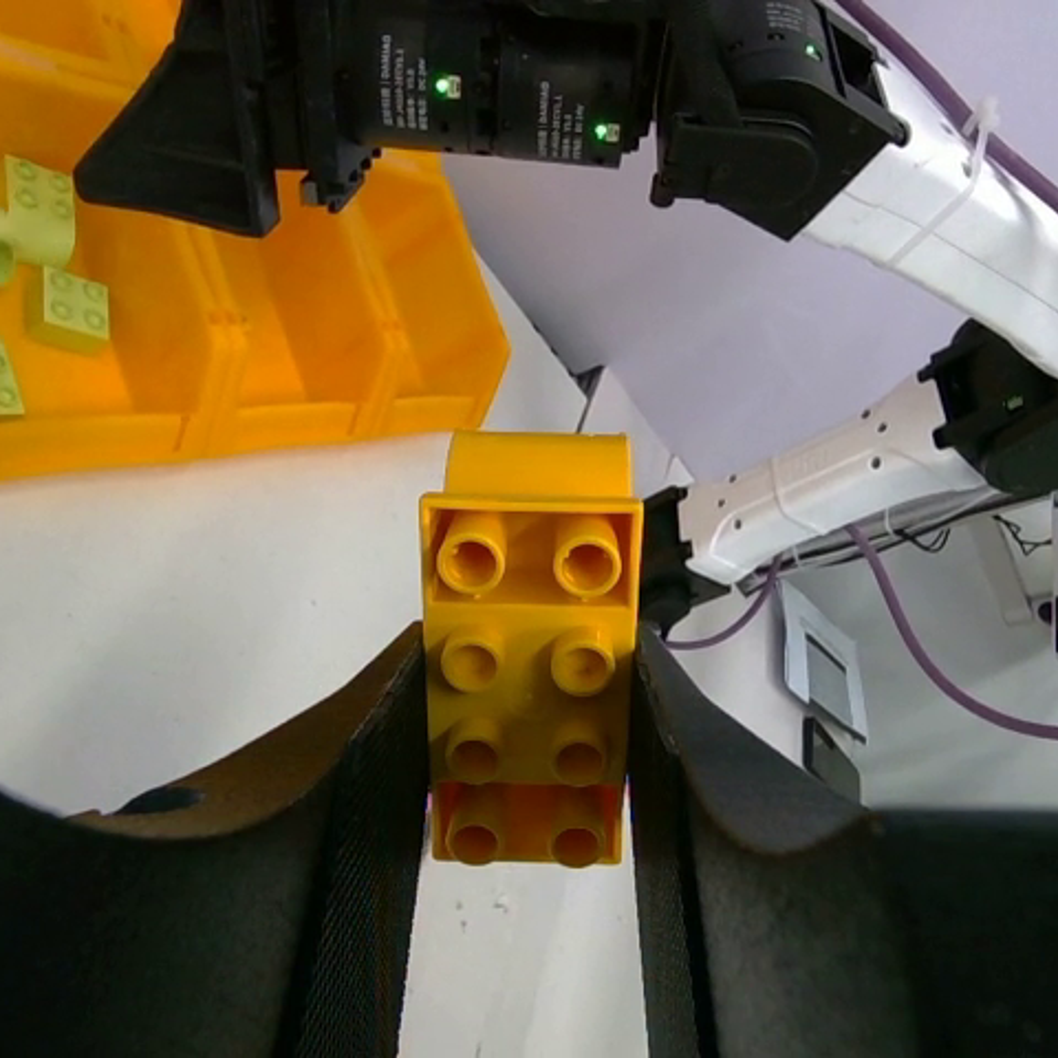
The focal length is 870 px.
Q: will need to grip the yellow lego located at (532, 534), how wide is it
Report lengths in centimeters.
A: ~3.1 cm
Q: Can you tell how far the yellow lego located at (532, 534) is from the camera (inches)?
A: ~5.0 in
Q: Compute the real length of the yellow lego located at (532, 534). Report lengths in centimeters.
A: ~6.9 cm
